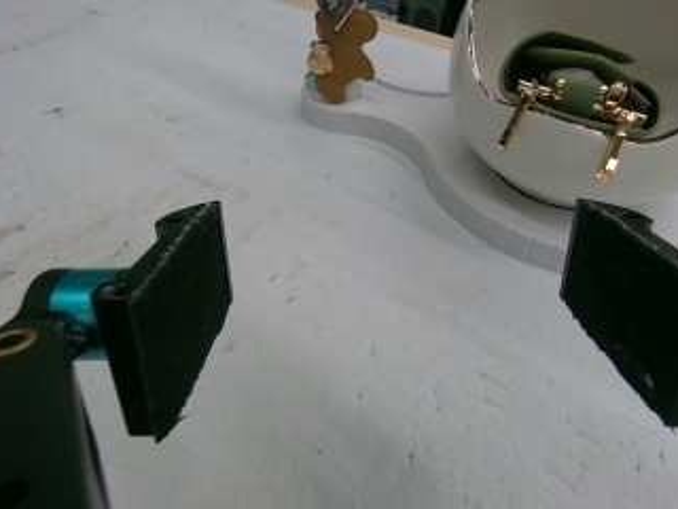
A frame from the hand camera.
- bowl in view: Y
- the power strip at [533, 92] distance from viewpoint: power strip not found
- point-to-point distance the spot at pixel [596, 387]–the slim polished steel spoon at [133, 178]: not in frame
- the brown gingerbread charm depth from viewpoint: 10.5 in
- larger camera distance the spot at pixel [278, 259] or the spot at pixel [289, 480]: the spot at pixel [278, 259]
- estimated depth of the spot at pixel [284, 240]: 8.7 in
